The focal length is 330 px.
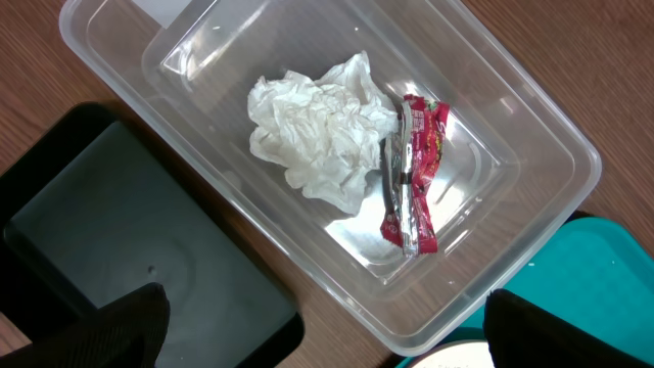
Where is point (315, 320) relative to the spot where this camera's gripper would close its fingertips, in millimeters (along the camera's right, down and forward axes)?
(-13, 99, 230)

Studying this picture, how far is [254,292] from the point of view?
1.049 feet

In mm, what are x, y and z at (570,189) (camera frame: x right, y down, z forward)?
(160, 3, 218)

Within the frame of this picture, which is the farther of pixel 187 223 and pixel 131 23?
pixel 187 223

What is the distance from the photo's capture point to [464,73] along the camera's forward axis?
0.282 meters

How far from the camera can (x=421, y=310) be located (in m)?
0.326

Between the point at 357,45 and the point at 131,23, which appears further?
the point at 357,45

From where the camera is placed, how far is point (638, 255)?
0.314 meters

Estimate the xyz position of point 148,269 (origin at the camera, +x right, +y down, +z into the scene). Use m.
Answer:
(-0.173, 0.081, 0.316)

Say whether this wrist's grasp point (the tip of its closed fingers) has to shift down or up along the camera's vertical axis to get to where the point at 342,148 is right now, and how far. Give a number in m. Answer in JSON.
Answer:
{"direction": "up", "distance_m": 0.063}

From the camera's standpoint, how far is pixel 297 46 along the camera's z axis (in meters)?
0.300

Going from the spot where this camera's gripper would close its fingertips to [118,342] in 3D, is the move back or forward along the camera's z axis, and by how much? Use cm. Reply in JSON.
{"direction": "back", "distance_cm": 2.2}

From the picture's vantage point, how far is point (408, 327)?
12.88 inches

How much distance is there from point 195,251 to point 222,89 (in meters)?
0.154

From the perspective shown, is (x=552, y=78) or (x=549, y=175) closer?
(x=549, y=175)

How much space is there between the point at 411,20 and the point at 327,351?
31.8 centimetres

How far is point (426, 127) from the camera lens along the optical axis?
279mm

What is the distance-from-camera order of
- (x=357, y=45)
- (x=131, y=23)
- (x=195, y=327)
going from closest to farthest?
(x=131, y=23), (x=357, y=45), (x=195, y=327)

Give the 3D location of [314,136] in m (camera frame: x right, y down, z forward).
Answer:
(-0.012, -0.039, 0.264)

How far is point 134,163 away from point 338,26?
226mm

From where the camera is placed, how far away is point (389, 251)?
318mm

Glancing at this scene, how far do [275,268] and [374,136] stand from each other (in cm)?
15.8

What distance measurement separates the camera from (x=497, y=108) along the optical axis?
26.7 cm

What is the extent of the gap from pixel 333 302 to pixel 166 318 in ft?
0.806

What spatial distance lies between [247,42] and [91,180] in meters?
0.194

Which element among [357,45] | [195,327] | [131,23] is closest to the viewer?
[131,23]

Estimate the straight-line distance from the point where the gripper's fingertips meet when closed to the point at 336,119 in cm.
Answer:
18.9
